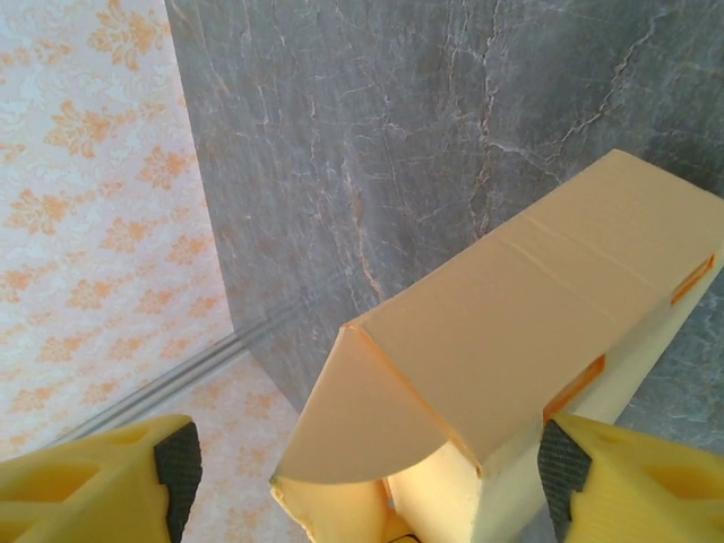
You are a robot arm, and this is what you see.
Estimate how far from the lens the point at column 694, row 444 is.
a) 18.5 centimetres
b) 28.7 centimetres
a) 18.5 centimetres
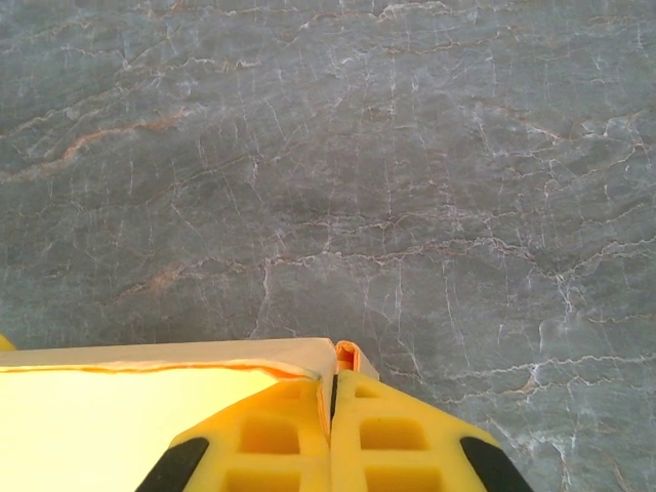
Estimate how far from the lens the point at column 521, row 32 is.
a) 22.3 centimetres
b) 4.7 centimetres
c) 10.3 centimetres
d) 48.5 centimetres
a) 22.3 centimetres
